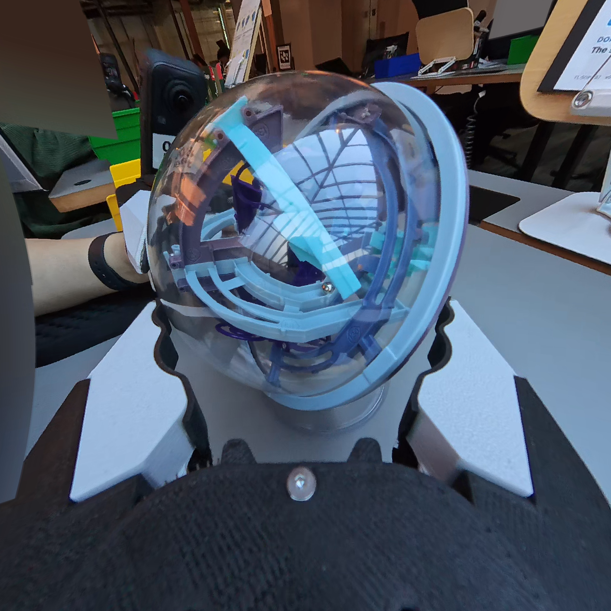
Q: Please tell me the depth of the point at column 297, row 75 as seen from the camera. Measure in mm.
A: 101
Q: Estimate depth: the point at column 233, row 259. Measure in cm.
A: 10.1
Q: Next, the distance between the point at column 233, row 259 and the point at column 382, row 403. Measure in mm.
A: 164
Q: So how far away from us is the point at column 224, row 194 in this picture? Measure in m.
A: 0.098
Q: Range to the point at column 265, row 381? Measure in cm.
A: 11.1
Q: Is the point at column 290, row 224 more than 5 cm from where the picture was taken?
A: Yes
